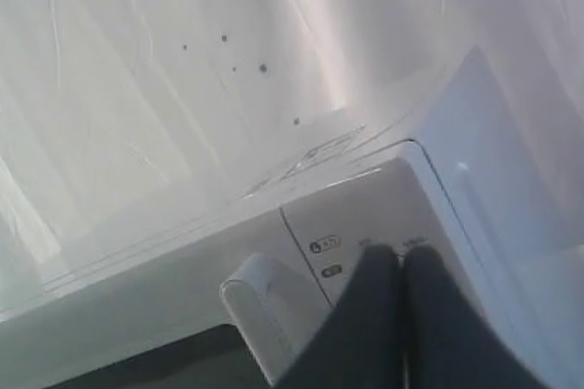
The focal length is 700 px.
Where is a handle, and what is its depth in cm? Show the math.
Location: (260, 321)
Edge pixels: (243, 338), (304, 277)
Apparent span = √((304 - 243)² + (338 - 277)²) = 86 px
Actual span ≈ 4.6 cm
Depth = focal length × actual span / apparent span = 700 × 4.6 / 86 = 37.4 cm
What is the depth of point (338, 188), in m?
0.381
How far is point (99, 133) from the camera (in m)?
0.936
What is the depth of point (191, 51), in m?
0.876
